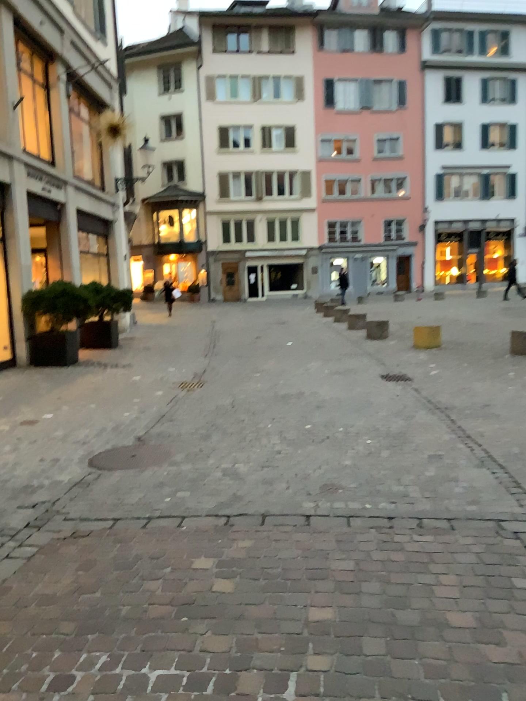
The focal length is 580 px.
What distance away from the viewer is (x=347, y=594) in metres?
2.44

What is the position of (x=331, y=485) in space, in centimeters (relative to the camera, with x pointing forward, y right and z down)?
(374, 45, 91)

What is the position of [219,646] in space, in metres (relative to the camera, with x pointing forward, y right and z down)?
(2.12, -0.16, 1.11)

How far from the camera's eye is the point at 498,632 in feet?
7.11

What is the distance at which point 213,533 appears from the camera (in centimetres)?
309

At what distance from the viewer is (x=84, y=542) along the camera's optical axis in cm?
309

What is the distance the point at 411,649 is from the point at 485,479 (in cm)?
194

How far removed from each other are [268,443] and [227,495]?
1145 mm

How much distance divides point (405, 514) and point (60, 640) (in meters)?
1.88

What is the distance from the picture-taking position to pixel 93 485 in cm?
401

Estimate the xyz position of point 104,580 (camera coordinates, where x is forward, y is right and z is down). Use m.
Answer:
(2.67, -0.73, 1.09)

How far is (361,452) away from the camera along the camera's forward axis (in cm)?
441

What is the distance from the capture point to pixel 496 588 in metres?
2.46

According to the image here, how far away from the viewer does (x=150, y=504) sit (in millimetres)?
3594

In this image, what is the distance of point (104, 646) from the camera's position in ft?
7.17

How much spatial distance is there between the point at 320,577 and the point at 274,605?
30 cm
